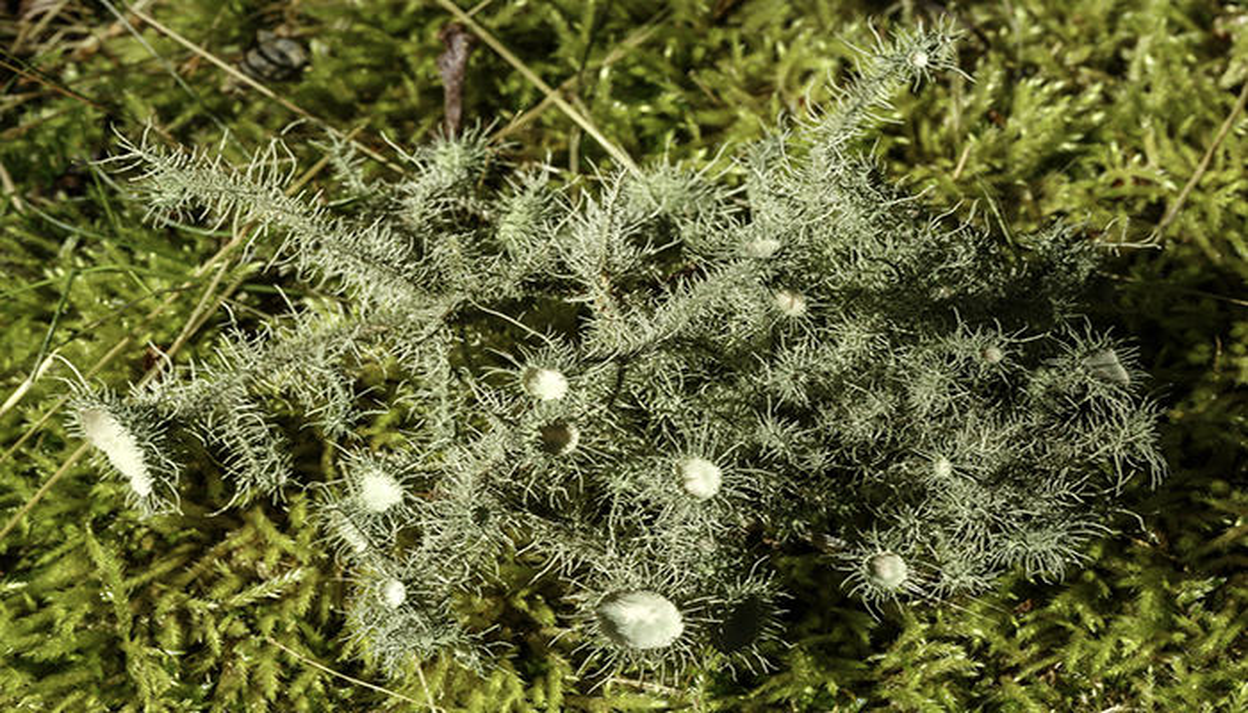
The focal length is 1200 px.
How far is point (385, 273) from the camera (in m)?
0.084
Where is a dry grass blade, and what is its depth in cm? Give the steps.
Pixel: (576, 79)
Endpoints: (494, 139), (667, 11)
Size in the image = sqrt((667 - 494)^2 + (139 - 11)^2) = 215 px
Real size ≈ 2.1 cm
Distance from the camera = focal length * real size / size in the image = 1200 * 2.1 / 215 = 11.7 cm
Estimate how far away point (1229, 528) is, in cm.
9.7
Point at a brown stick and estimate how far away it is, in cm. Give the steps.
Pixel: (455, 72)
Endpoints: (451, 138), (455, 24)
Size in the image = sqrt((455 - 451)^2 + (138 - 24)^2) = 114 px
Real size ≈ 1.1 cm
Distance from the camera = focal length * real size / size in the image = 1200 * 1.1 / 114 = 11.6 cm
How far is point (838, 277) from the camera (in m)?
0.085
